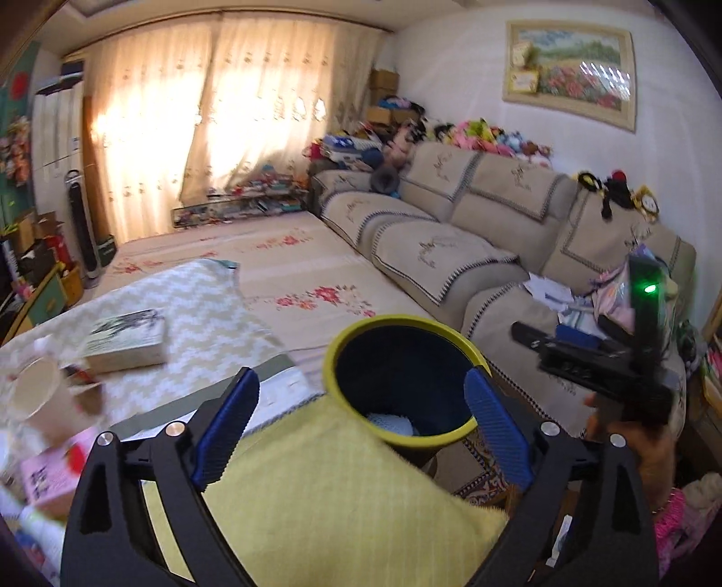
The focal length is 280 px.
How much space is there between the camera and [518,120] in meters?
1.344

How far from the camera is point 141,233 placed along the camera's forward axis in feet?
6.589

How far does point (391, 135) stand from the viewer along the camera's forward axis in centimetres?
220.9

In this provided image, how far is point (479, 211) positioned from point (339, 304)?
39.61 inches

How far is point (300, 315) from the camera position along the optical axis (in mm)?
1177

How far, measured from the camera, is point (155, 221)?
6.723 ft

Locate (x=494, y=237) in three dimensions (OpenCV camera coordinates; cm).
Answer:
(76.3, -33.5, 140.0)

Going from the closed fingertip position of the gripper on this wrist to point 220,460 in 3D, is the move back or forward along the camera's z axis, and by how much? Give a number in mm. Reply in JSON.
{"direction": "back", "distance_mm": 61}

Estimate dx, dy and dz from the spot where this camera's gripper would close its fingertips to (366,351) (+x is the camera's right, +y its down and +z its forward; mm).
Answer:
(12, 51, 303)

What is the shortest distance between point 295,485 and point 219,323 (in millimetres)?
221

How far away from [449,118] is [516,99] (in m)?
0.676

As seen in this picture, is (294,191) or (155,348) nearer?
(155,348)

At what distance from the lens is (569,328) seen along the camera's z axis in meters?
0.239

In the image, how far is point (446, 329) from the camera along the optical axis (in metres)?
0.421

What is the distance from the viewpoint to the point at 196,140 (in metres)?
1.933

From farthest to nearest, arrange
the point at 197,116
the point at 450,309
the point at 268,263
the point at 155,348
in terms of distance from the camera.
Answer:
the point at 197,116
the point at 268,263
the point at 450,309
the point at 155,348

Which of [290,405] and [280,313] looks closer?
[290,405]

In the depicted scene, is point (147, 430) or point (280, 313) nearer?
point (147, 430)

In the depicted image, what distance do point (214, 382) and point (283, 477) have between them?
4.86 inches

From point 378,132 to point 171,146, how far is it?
1.963 meters

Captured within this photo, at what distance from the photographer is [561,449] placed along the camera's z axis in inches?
2.11

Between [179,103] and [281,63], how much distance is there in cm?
100.8

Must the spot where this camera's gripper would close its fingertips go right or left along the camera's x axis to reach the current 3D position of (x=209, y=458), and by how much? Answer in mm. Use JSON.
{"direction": "left", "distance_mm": 44}

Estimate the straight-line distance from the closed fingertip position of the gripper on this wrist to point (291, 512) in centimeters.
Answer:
13.7

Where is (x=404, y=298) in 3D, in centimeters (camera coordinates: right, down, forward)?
(22.5, 0.3, 136.0)

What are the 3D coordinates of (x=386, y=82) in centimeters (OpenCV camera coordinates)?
(29.0, -219.0, 220.3)

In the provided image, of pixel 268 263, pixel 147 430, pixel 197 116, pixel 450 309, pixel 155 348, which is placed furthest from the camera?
pixel 197 116
